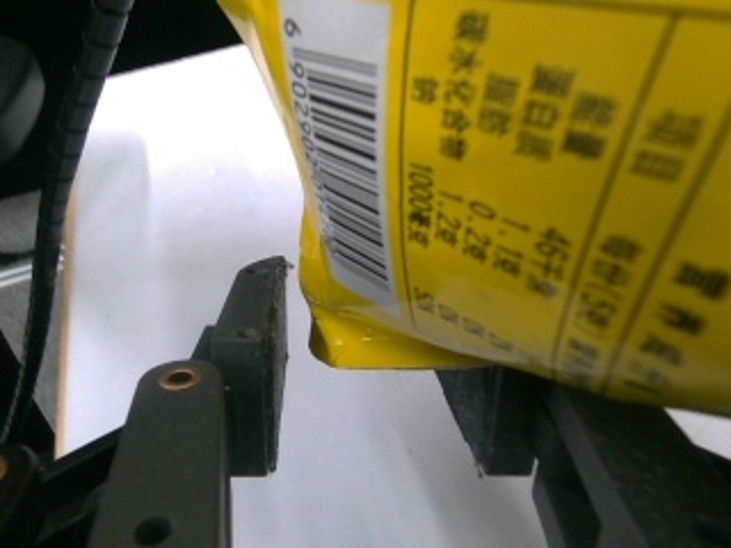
(1) Give the 3D distance separating the spot at (261, 482) and the bag at (526, 172). [meters] Number only.
Solution: 0.130
(2) Give the 3D distance separating the spot at (359, 311) and the spot at (209, 190). [meters] Number only.
Solution: 0.175
(3) Give the 3D distance separating the spot at (142, 263) and the spot at (537, 186). [meters] Number only.
Solution: 0.190
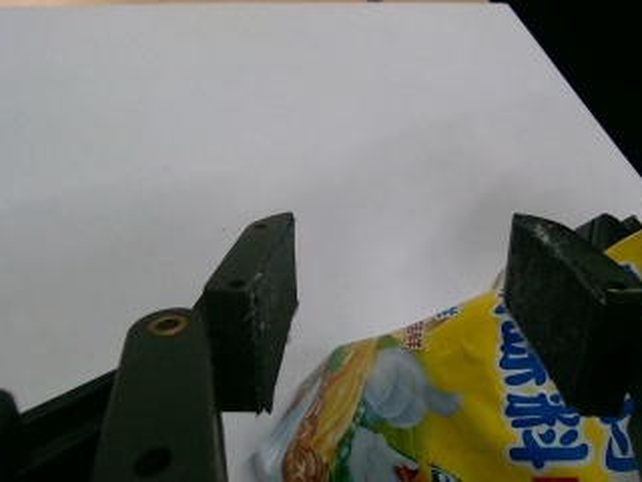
(4) Give the 3D distance separating the pouch at (456, 400) and the spot at (215, 256). [meters] Number only.
Solution: 0.150
(5) Give the 3D distance separating the spot at (382, 332) and the spot at (460, 382). [meters] Number only.
Solution: 0.133
(6) Give the 3D distance separating the spot at (275, 436) and the spot at (570, 294). [meters] Number only.
Solution: 0.148
